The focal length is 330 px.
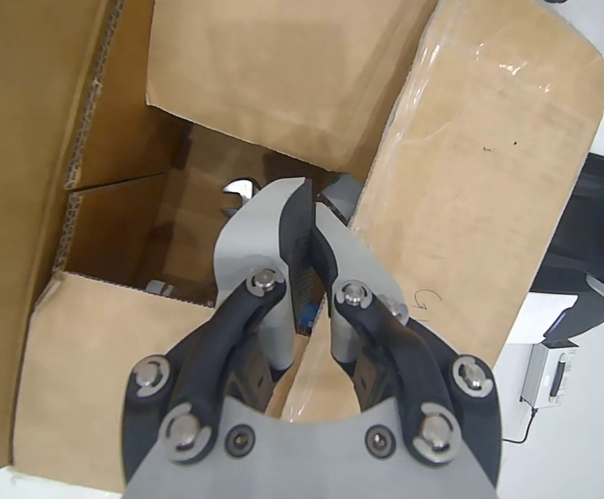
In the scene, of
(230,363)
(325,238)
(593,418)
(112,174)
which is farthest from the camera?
(593,418)

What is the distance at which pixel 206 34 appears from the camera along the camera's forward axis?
0.503 feet

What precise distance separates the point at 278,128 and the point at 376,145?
5.9 centimetres

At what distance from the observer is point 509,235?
0.549ft

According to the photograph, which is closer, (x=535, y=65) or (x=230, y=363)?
(x=230, y=363)

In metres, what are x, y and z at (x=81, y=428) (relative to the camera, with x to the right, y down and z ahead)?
(-0.110, 0.089, 0.171)

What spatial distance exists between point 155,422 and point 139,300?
9.6 cm

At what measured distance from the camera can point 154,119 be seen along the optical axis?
0.203 metres

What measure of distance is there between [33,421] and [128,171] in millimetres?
136

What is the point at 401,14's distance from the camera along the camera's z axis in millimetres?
142

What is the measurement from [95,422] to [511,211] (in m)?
0.235

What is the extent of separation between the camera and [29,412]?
0.164 metres

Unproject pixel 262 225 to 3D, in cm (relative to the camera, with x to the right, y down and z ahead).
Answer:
(-1.2, -0.7, 10.4)

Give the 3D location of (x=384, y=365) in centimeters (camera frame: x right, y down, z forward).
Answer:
(2.0, 2.7, 8.1)

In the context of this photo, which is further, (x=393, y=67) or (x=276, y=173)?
(x=276, y=173)

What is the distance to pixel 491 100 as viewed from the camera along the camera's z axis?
0.143 meters

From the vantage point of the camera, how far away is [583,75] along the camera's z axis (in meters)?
0.147

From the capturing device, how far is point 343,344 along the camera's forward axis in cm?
9.5

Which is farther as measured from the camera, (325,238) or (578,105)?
(578,105)

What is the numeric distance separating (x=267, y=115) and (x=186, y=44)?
5.4 centimetres

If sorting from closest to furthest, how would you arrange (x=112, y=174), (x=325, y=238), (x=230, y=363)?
(x=230, y=363), (x=325, y=238), (x=112, y=174)

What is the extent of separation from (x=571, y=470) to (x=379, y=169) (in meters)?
2.058

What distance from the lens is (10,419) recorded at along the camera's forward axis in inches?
6.43
